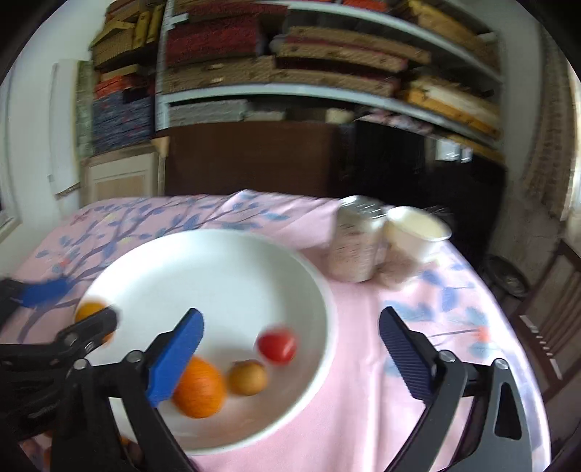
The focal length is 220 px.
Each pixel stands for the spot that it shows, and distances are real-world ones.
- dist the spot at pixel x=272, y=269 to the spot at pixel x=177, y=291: 4.4 inches.
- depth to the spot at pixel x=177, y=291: 8.9 inches.
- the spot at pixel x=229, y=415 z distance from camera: 4.8 inches.
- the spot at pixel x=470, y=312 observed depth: 7.9 inches.
